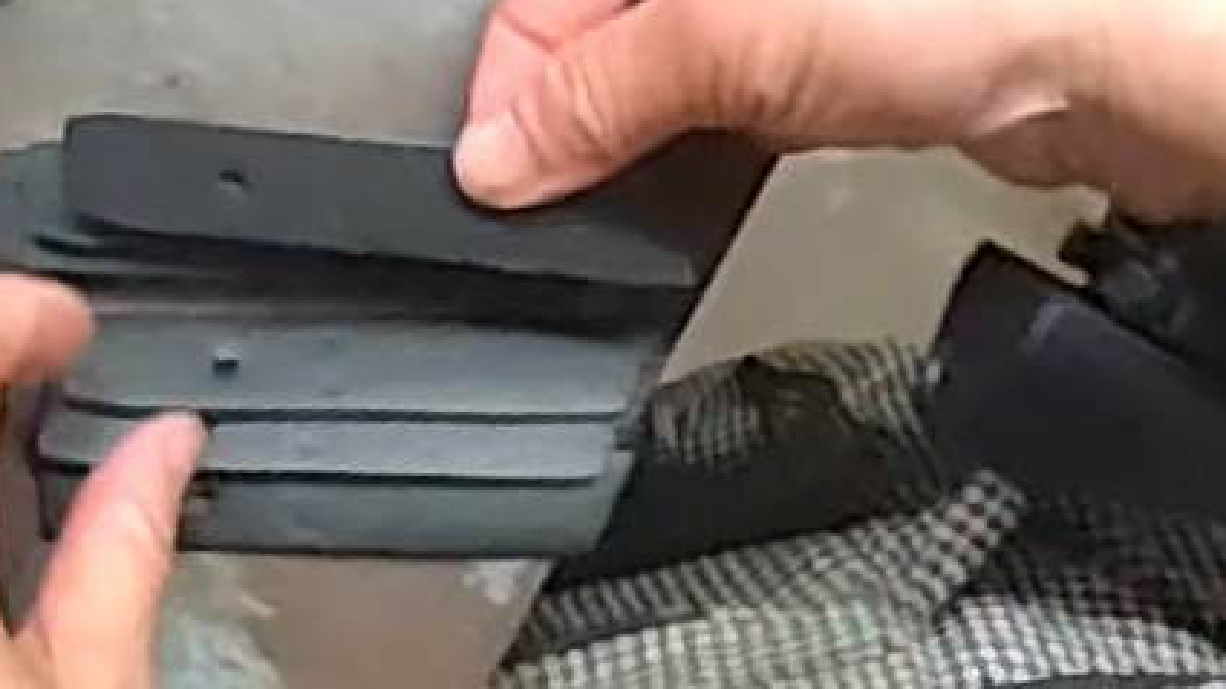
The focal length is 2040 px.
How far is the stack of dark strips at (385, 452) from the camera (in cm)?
36.2
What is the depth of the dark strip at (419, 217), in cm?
33.9
